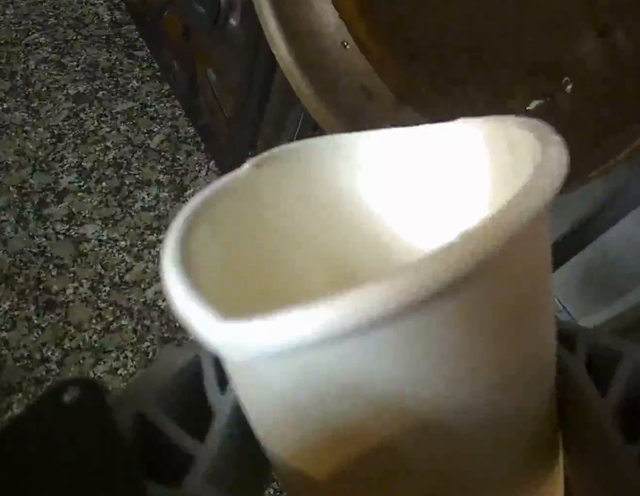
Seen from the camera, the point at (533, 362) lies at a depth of 0.07 meters.
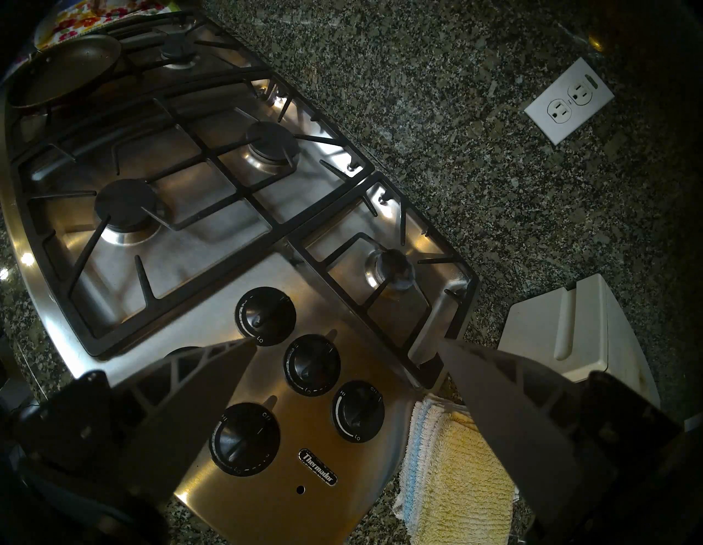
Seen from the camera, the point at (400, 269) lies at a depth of 0.41 meters.
